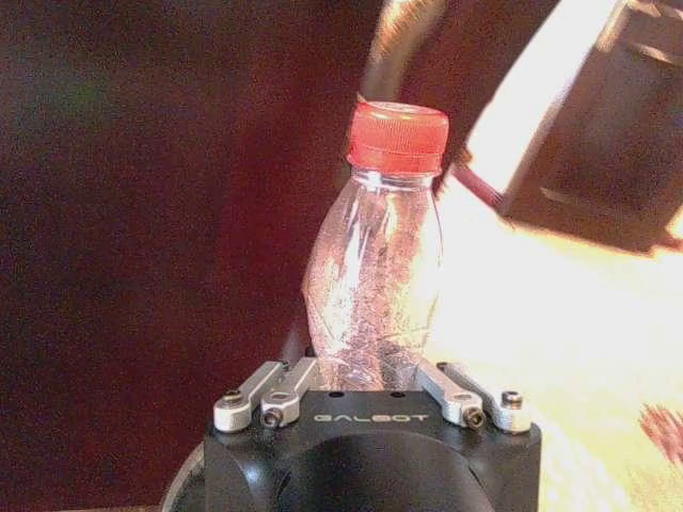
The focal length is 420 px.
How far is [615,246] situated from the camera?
201.2 centimetres

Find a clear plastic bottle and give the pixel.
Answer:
(376, 277)

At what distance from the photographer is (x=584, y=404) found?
3.076 feet

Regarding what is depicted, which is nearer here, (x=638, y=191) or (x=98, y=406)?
(x=98, y=406)

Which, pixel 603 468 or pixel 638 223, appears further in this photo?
pixel 638 223

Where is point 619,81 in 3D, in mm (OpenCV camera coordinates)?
(1128, -709, 1655)

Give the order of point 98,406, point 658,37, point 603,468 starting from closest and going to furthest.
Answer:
point 98,406 → point 603,468 → point 658,37

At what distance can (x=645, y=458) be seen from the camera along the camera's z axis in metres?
0.843

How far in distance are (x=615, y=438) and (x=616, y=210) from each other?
141.6 cm

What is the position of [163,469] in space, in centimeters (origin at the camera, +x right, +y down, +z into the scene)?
(-21.7, 26.5, 51.8)

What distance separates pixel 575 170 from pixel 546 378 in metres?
1.213

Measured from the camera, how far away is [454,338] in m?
1.026

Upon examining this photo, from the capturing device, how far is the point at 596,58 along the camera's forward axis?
1.609 meters

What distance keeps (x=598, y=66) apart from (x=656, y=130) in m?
0.419

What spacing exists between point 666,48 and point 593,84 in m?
0.273

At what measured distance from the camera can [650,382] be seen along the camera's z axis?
3.583ft

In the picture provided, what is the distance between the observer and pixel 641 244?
2.018 m

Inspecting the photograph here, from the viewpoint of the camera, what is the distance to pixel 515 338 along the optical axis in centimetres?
110.1
